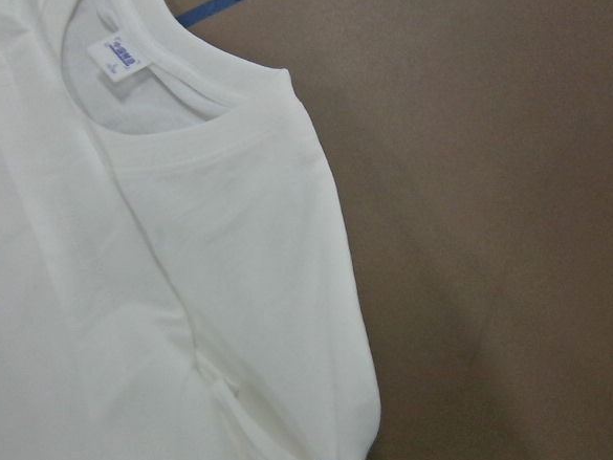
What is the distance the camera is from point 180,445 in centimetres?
21.0

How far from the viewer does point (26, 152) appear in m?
0.269

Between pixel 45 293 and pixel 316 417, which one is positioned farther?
pixel 45 293

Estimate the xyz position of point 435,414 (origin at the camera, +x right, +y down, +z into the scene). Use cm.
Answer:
(5.7, 8.2, 21.4)

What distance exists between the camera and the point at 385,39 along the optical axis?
0.262m

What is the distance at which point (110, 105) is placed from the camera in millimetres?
273

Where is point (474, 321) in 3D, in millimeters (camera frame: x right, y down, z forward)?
(77, 42, 221)

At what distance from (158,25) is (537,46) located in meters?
0.205

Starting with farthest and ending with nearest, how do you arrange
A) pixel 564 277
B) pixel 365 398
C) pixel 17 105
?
pixel 17 105
pixel 564 277
pixel 365 398

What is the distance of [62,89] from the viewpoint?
0.274 metres

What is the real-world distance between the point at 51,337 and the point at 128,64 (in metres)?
0.154

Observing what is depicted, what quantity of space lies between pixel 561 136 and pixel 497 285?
0.080 metres

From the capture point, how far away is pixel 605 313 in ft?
0.702

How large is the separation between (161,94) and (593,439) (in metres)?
0.268

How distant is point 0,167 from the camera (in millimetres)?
272

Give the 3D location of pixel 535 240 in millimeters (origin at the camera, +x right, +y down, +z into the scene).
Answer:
(107, 5, 226)

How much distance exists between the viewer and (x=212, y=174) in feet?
0.809

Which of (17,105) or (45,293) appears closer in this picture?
(45,293)

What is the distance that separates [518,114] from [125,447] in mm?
246

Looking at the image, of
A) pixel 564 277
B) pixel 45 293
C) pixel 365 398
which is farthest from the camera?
pixel 45 293

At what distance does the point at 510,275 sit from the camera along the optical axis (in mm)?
224

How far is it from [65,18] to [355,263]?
225mm
